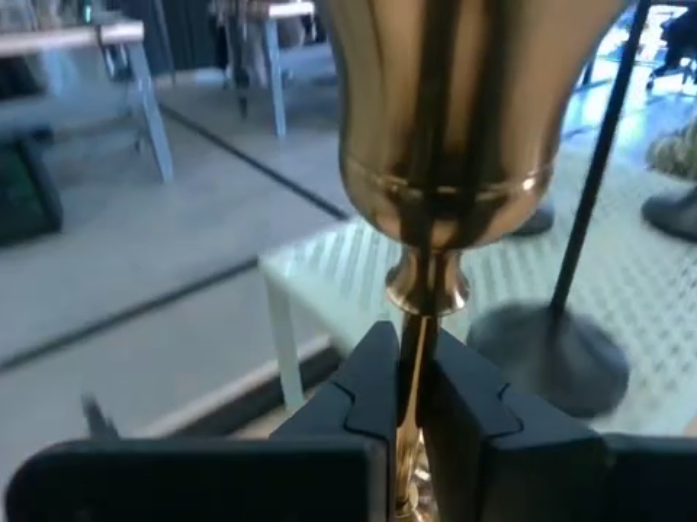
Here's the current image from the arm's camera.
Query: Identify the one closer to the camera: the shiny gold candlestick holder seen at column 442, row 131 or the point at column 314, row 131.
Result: The shiny gold candlestick holder seen at column 442, row 131.
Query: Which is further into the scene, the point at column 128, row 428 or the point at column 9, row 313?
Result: The point at column 9, row 313.
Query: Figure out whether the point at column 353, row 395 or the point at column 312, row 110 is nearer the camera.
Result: The point at column 353, row 395.
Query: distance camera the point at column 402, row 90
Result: 2.5 inches.
